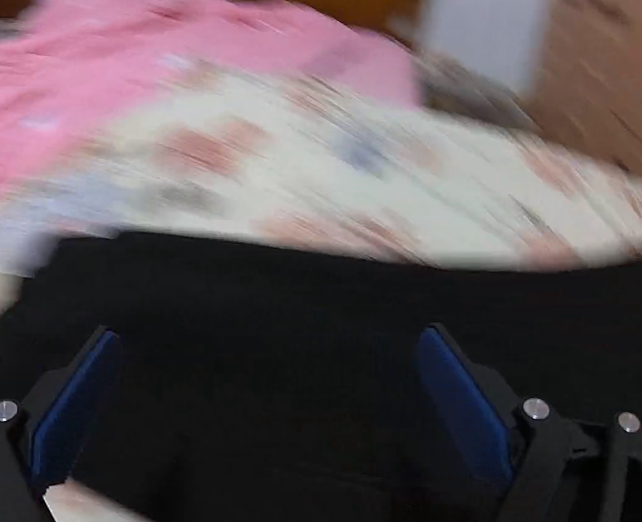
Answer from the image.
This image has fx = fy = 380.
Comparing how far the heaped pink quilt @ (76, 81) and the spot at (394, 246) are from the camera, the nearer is the spot at (394, 246).
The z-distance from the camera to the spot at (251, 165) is 0.389 meters.
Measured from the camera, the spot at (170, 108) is 0.460 meters away.
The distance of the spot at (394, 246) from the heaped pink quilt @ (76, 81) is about 0.735 meters.
